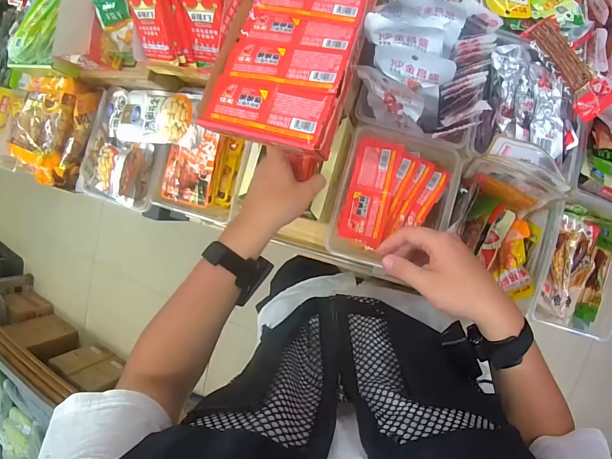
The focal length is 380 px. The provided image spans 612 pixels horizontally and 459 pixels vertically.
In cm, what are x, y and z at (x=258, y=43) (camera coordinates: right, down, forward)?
(-5.8, -22.1, 41.0)

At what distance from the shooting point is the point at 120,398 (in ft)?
0.989

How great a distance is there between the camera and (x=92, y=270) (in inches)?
68.82

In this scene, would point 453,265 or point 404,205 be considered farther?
point 404,205

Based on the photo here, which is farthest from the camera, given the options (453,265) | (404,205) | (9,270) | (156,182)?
(9,270)

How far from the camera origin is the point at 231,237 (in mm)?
426

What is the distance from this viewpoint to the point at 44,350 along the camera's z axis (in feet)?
4.628

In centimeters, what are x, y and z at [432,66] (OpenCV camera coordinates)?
(13.4, -17.6, 36.6)

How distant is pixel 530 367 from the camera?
0.325 meters

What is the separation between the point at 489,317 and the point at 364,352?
126 mm

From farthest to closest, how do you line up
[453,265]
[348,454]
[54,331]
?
[54,331] → [453,265] → [348,454]

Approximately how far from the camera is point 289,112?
0.392m

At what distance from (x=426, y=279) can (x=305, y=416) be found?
0.584 feet

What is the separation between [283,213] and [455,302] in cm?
21.7

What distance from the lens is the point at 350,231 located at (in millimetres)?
524

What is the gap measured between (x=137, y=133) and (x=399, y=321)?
0.470 metres

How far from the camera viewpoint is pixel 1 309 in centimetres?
151.4

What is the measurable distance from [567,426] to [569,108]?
439 mm

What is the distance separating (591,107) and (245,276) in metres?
0.522

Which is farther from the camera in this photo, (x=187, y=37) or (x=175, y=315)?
(x=187, y=37)

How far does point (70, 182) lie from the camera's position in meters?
0.611

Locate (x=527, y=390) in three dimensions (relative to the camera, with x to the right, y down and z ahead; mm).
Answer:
(229, 166, 319)
